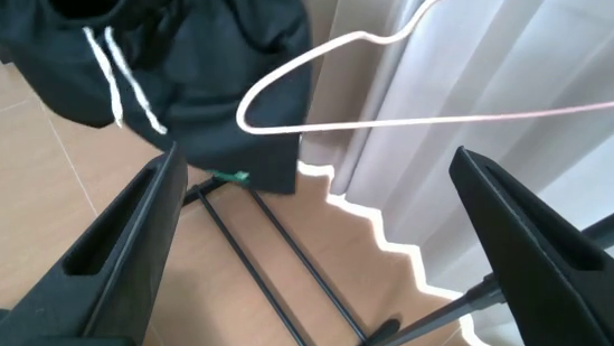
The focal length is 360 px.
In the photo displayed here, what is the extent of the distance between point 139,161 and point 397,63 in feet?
3.26

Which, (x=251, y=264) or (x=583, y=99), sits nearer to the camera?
(x=583, y=99)

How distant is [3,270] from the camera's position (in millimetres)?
1044

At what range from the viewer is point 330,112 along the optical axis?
46.47 inches

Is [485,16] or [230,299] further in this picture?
[230,299]

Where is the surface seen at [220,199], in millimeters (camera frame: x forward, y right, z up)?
(1316, -318, -99)

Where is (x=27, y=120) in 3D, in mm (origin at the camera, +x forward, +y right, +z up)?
(1351, -1091, 206)

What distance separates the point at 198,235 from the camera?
122.4 centimetres

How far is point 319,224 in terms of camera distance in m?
1.33

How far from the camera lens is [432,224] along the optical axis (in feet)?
3.62

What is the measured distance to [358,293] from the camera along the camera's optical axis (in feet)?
3.99

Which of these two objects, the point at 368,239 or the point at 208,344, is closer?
the point at 208,344

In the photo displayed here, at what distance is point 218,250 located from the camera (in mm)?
1211

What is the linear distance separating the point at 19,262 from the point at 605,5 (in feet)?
4.96

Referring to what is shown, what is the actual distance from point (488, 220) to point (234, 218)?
1.20 metres

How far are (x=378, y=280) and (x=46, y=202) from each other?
1173 mm

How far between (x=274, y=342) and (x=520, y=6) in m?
1.03

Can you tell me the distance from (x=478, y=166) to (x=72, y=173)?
1445mm

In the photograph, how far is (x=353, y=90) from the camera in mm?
1041

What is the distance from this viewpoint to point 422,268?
1.25 meters

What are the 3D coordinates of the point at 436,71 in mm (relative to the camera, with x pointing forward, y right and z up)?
(789, 279, 219)
